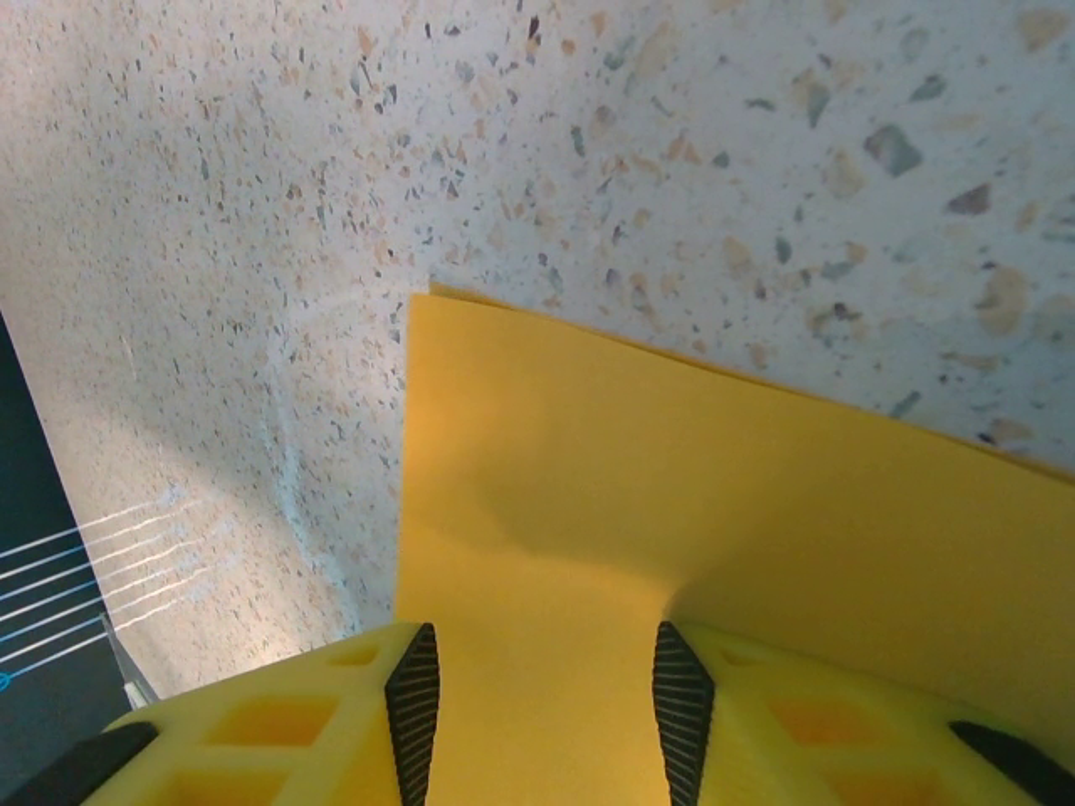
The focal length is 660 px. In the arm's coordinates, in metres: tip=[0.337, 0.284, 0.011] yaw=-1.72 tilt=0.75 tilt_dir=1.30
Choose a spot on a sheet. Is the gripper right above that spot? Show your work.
Sheet: at (707, 504)
Spot straight below the gripper: (593, 619)
Error right in the picture ≈ 0.016 m
Error up in the picture ≈ 0.026 m
Picture right, in the arm's axes = (cos(yaw), sin(yaw)) = (cos(-1.72), sin(-1.72)) = (-0.149, -0.989)
Picture up, in the arm's axes = (-sin(yaw), cos(yaw)) = (0.989, -0.149)
Move = error right · picture right + error up · picture up = 0.016 · (-0.149, -0.989) + 0.026 · (0.989, -0.149) = (0.023, -0.020) m
Target = tip + move = (0.337, 0.284) + (0.023, -0.020) = (0.360, 0.264) m
Length of the move = √(0.023² + (-0.020)²) = 0.030 m
Lined up (within 0.02 m)? 0.030 ≥ 0.02, so no
